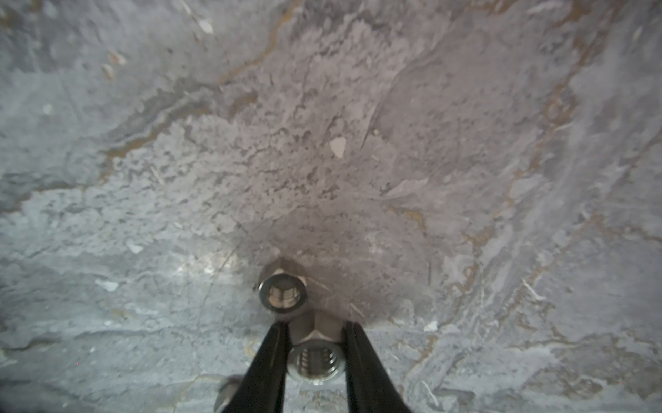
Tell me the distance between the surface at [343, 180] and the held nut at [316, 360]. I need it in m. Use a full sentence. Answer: The actual distance between the surface at [343, 180] and the held nut at [316, 360] is close to 0.066 metres.
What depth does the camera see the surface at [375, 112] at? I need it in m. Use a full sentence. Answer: In camera coordinates, the surface at [375, 112] has a depth of 0.070 metres.
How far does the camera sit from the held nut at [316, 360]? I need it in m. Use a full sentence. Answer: In camera coordinates, the held nut at [316, 360] has a depth of 0.089 metres.
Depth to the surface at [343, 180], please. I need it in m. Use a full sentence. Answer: The camera is separated from the surface at [343, 180] by 0.077 metres.
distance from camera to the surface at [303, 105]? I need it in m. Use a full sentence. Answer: In camera coordinates, the surface at [303, 105] has a depth of 0.068 metres.
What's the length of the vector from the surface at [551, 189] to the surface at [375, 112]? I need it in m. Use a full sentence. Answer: distance from the surface at [551, 189] to the surface at [375, 112] is roughly 0.072 metres
